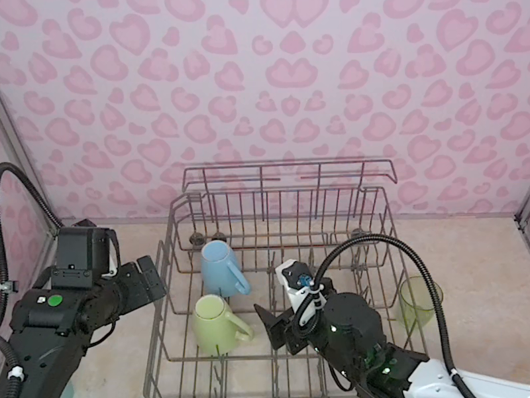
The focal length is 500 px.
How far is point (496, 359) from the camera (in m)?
0.996
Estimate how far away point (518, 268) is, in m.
1.133
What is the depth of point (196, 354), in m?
0.961
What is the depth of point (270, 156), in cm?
112.2
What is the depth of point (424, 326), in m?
1.030
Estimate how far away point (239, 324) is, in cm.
90.7
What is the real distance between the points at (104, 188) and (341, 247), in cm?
74.3
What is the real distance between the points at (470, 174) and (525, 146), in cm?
12.7
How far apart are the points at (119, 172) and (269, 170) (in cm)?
35.1
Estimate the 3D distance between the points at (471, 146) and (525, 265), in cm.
30.4
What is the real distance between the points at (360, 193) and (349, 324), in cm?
52.3
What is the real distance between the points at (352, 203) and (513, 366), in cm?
46.3
